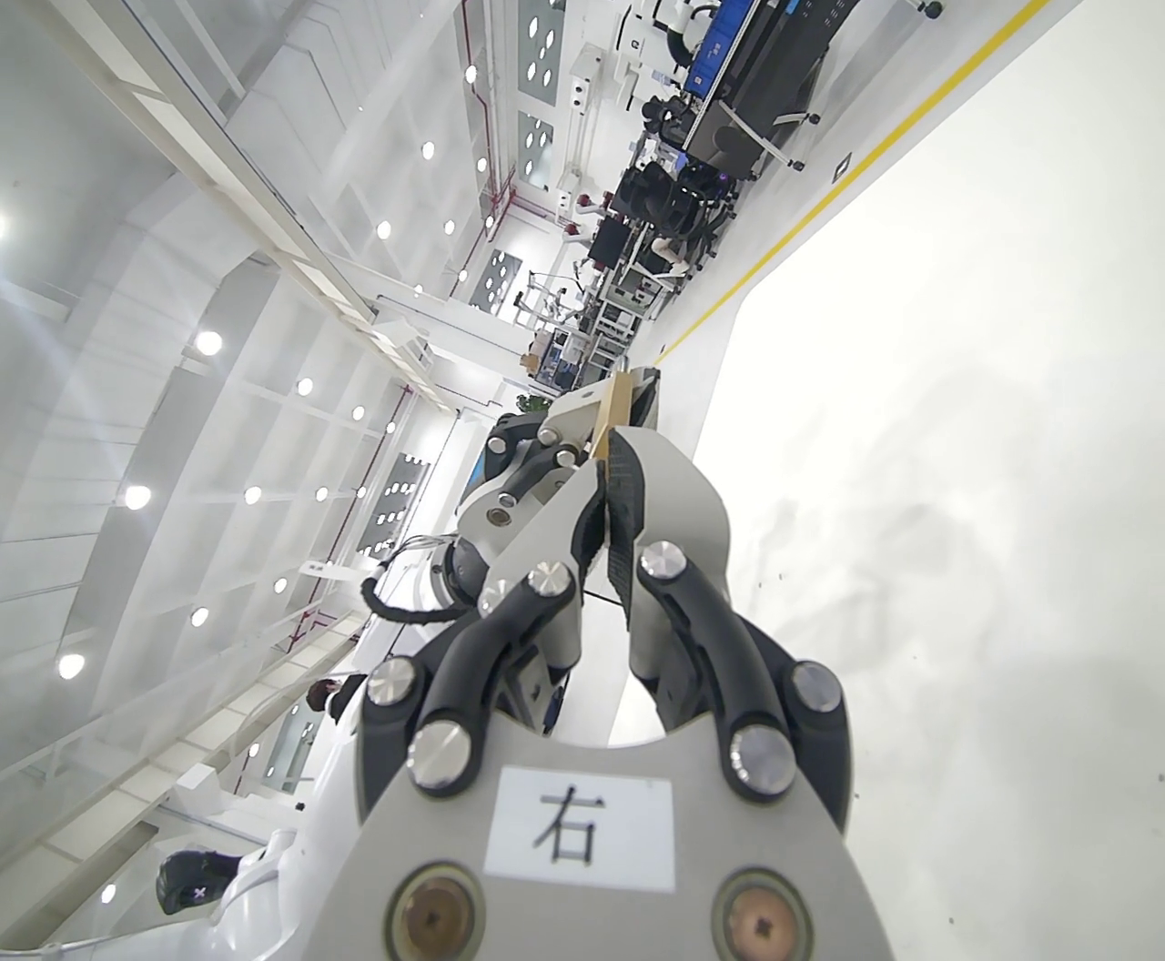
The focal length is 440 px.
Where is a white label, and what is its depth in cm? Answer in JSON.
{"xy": [560, 825], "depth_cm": 5.6}
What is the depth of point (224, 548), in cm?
426.4
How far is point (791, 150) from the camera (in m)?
2.96
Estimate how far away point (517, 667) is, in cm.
7.8
